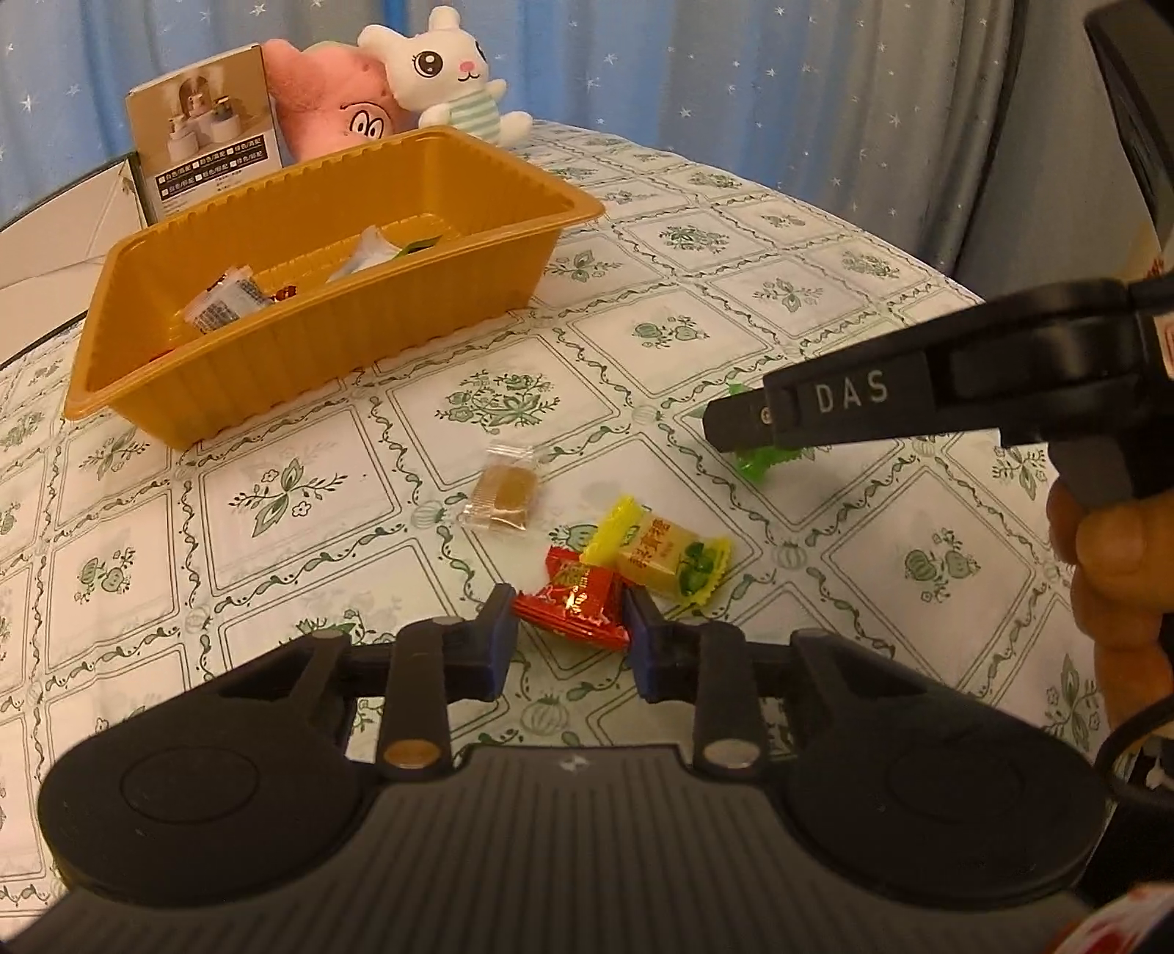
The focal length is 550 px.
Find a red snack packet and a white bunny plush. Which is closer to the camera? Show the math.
Red snack packet: at (577, 604), depth ≈ 14.6 cm
White bunny plush: at (438, 71), depth ≈ 40.6 cm
Compare the depths: 14.6 < 40.6
Closer: red snack packet
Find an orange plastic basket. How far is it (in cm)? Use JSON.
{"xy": [499, 213], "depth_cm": 31.5}
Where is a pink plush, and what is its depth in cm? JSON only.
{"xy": [332, 94], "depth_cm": 39.8}
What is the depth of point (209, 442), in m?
0.228
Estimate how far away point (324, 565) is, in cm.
18.4
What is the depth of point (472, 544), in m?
0.191
